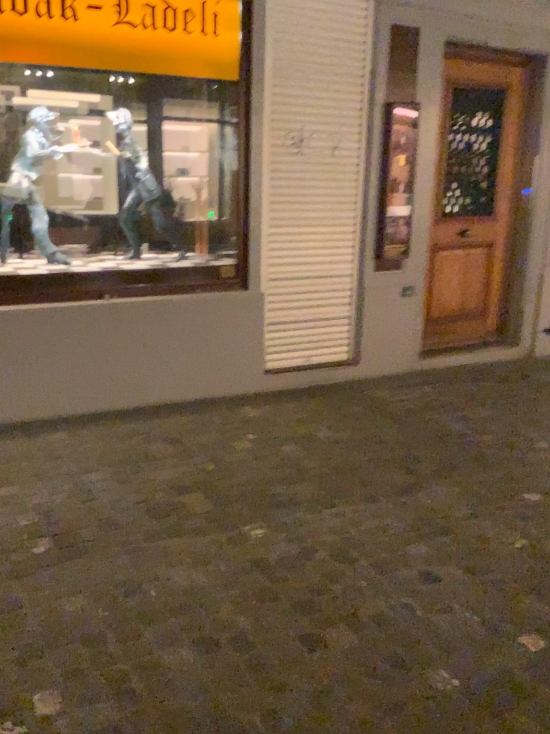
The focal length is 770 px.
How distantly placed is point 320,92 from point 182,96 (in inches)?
34.8

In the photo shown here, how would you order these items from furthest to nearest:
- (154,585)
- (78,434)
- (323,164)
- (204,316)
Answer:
(323,164), (204,316), (78,434), (154,585)

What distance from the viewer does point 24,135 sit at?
429 cm

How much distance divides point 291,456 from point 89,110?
2328 millimetres

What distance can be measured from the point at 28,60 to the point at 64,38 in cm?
23

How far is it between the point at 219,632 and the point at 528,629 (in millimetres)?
1031

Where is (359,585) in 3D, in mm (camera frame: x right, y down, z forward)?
(305, 790, 2781)

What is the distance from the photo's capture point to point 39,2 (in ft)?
12.7

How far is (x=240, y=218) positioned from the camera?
475 centimetres

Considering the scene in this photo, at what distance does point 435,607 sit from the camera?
2678mm

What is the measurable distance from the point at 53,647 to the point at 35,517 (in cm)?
89

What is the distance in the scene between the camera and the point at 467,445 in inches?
167

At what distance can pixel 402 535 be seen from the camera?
318 cm

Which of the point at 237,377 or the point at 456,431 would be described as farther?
the point at 237,377

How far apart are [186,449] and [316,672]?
1.81m

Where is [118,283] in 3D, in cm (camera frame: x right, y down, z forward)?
(-92, -49, 446)

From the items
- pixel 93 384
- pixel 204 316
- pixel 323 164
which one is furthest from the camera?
pixel 323 164

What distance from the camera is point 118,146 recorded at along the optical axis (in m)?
4.56

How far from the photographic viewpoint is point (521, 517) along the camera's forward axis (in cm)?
340

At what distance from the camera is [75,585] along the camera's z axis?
2.66m

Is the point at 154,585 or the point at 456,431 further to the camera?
the point at 456,431

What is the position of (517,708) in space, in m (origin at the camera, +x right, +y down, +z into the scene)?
(0.68, 0.96, 2.19)

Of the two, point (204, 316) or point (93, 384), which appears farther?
point (204, 316)
